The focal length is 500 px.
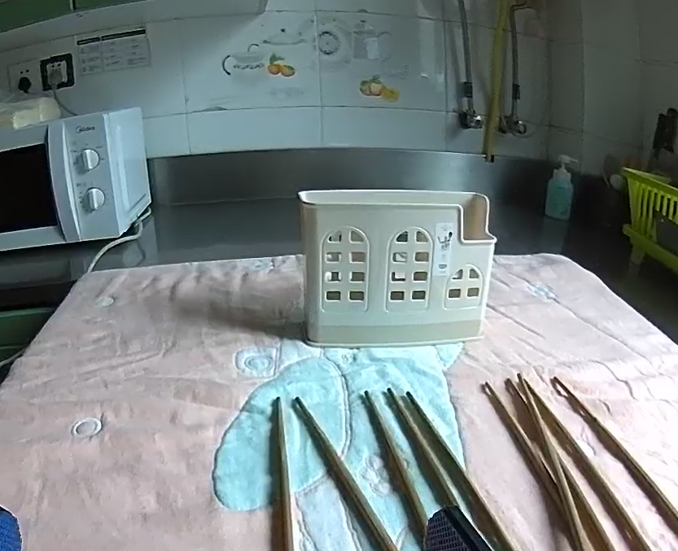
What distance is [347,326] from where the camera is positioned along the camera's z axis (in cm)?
48.9

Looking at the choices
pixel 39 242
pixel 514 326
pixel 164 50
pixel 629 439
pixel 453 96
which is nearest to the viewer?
pixel 629 439

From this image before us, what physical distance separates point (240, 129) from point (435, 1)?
0.62 metres

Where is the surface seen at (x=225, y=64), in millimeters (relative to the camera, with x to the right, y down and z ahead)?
(-248, -524, 1134)

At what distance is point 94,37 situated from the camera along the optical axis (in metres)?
1.04

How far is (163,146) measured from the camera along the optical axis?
117.1 centimetres

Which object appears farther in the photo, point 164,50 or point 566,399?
point 164,50

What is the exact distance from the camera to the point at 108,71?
107.6 centimetres

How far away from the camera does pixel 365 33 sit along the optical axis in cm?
116.8

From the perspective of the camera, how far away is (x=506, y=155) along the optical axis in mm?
1317

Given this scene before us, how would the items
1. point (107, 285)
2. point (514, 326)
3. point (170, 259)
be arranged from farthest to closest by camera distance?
point (170, 259), point (107, 285), point (514, 326)

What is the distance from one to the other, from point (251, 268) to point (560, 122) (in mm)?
1025

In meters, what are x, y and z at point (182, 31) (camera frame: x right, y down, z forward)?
(-0.338, -0.611, 1.084)

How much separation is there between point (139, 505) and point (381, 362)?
0.26m

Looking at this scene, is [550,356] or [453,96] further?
[453,96]

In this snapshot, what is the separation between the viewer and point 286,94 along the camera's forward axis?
46.76 inches

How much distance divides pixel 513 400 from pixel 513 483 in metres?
0.11

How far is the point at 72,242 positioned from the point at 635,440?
923 millimetres

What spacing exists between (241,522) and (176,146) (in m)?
1.07

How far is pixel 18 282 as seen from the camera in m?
0.71

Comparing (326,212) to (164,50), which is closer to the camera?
(326,212)

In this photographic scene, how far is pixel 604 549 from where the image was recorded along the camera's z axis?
0.26m

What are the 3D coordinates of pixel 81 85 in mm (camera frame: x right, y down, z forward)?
(-598, -501, 1070)
